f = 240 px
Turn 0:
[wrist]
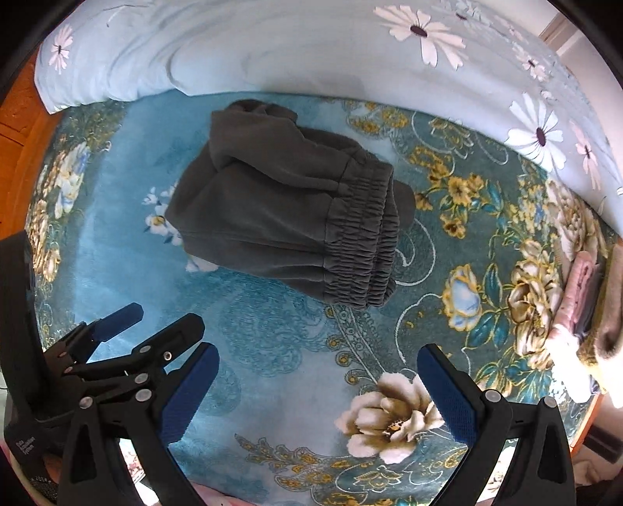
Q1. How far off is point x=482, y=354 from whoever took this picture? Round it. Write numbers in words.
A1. Twenty-nine centimetres

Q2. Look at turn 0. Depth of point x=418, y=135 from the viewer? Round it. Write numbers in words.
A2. Twenty-nine centimetres

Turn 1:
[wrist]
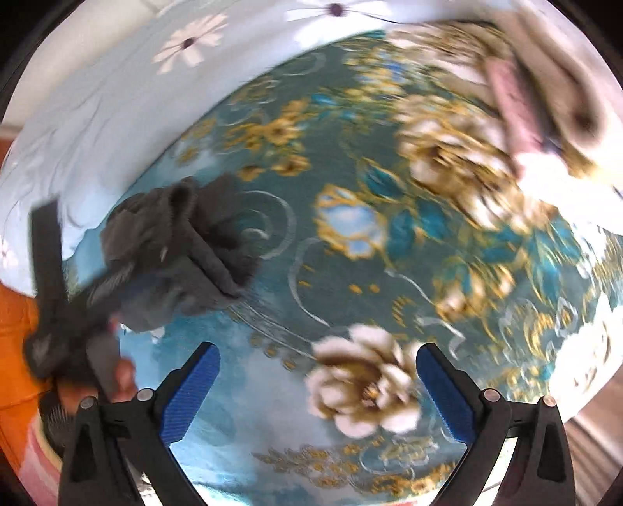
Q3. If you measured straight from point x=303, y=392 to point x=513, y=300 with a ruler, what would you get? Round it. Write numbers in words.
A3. Twenty-nine centimetres

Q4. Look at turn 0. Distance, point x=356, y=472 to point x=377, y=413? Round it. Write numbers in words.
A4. Thirteen centimetres

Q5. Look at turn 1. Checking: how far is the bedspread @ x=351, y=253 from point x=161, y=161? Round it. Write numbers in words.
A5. Thirty-six centimetres

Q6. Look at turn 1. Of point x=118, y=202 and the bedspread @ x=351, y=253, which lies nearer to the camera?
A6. The bedspread @ x=351, y=253

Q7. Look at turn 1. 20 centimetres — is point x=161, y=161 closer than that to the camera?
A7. No

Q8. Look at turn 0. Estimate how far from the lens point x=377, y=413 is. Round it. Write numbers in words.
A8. Twenty-nine centimetres

